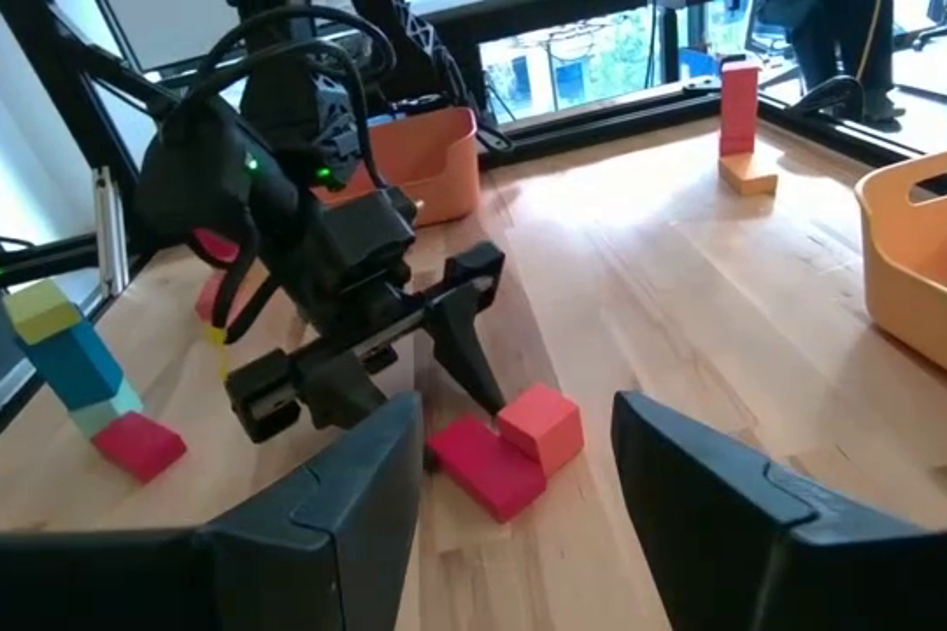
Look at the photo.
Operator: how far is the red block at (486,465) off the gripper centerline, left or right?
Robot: Roughly 0.004 m to the left for the red block at (486,465).
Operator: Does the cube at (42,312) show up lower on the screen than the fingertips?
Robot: No.
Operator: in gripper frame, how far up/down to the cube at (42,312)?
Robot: In the end effector's frame, the vertical correction needed to align with the cube at (42,312) is 0.055 m down.
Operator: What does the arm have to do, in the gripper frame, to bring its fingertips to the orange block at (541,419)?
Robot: Using the gripper's own axes, the move from the fingertips to the orange block at (541,419) is 0.022 m to the right, 0.090 m down and 0.149 m forward.
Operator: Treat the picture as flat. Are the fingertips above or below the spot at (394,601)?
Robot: The fingertips appear above the spot at (394,601) in the picture.
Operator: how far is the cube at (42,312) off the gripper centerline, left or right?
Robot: Roughly 0.255 m to the left for the cube at (42,312).
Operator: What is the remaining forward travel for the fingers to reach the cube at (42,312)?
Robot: Roughly 0.204 m ahead of the tips.
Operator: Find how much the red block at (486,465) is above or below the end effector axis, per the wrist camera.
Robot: Move 0.111 m down.
